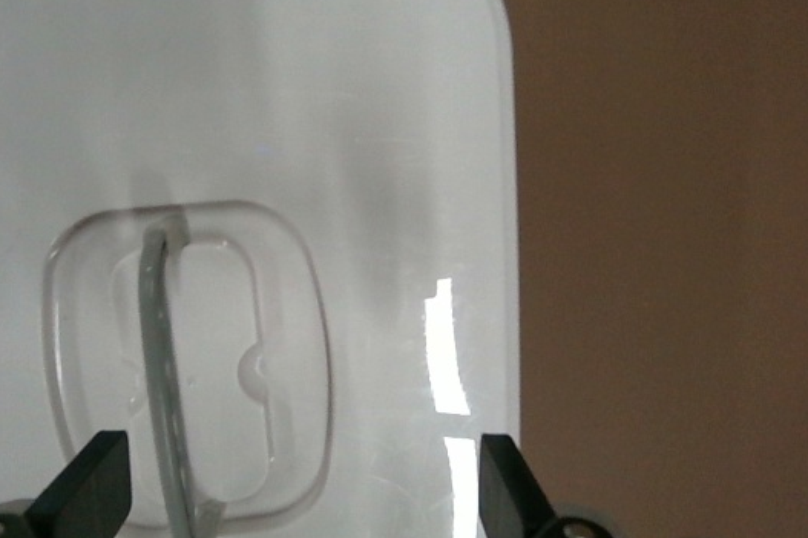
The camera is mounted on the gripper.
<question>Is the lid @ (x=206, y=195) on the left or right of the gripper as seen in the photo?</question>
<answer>Confirmed: left.</answer>
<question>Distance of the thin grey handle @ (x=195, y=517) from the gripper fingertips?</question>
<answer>Around 0.082 metres to the thin grey handle @ (x=195, y=517).</answer>
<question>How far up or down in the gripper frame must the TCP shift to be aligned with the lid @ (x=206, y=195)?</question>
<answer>That's 0.074 metres up, gripper frame.</answer>
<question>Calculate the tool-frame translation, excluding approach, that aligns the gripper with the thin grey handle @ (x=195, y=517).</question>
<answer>The alignment correction needed for the thin grey handle @ (x=195, y=517) in the gripper's own frame is 0.044 metres left and 0.045 metres down.</answer>
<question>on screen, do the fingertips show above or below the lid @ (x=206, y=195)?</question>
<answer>In the picture, the fingertips are below the lid @ (x=206, y=195).</answer>
